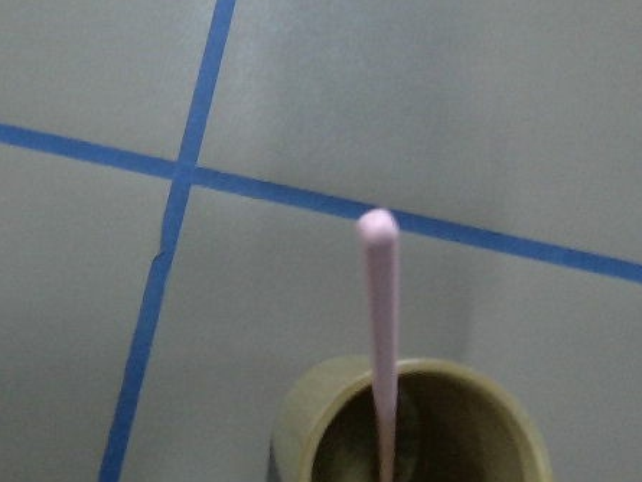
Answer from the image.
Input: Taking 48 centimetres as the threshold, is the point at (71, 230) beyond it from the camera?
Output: No
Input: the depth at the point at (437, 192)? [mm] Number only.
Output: 369
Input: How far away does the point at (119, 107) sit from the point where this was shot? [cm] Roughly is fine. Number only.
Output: 34
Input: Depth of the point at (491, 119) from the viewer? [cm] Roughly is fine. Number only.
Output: 38
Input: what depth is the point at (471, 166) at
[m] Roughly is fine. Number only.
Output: 0.38
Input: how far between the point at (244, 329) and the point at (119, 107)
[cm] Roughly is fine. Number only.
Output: 13
